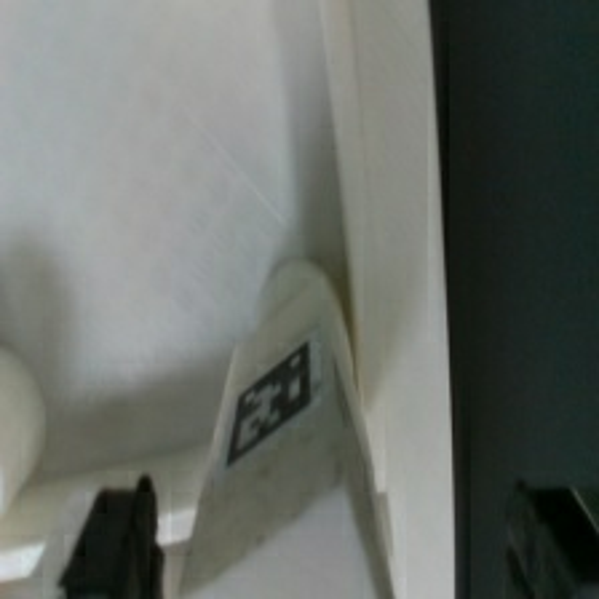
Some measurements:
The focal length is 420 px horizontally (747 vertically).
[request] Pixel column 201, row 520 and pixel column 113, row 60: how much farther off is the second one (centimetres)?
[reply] 5.7
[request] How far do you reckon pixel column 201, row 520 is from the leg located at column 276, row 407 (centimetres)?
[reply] 2.1
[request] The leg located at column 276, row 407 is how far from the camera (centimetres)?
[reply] 9.4
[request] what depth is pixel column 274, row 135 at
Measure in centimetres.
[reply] 14.4
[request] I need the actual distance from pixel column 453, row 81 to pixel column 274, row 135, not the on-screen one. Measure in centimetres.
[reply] 6.1
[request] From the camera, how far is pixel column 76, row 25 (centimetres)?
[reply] 13.8
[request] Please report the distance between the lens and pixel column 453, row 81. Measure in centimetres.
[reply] 14.3
